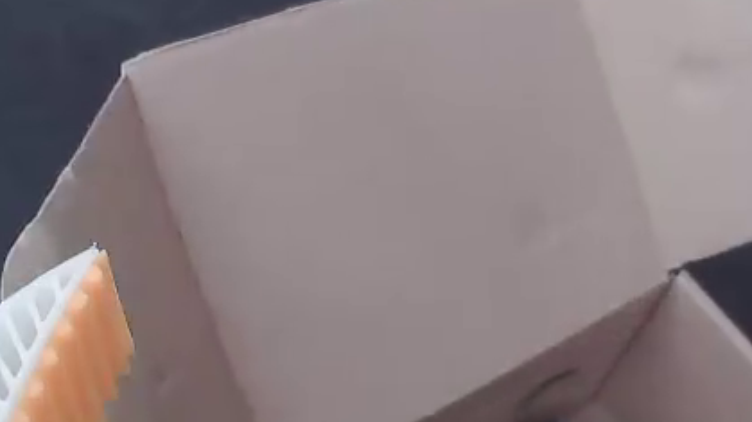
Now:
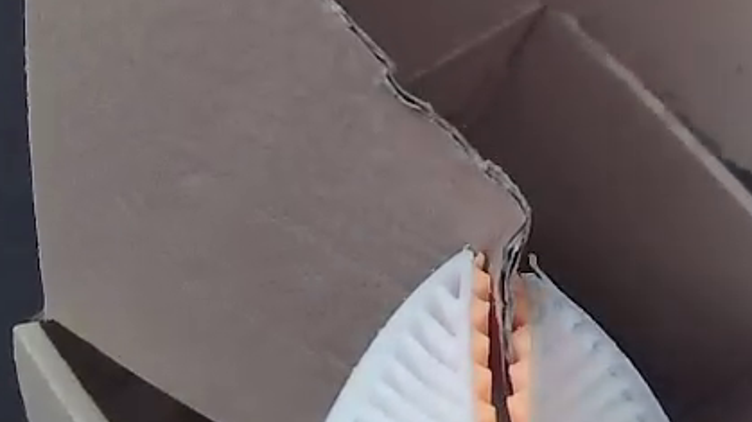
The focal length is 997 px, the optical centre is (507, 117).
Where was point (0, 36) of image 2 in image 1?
hidden
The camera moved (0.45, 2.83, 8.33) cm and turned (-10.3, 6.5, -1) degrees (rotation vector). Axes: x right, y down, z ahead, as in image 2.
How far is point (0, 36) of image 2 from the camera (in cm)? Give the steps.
Match in image 1: hidden, so can't triangulate
Depth ≈ 31.1 cm
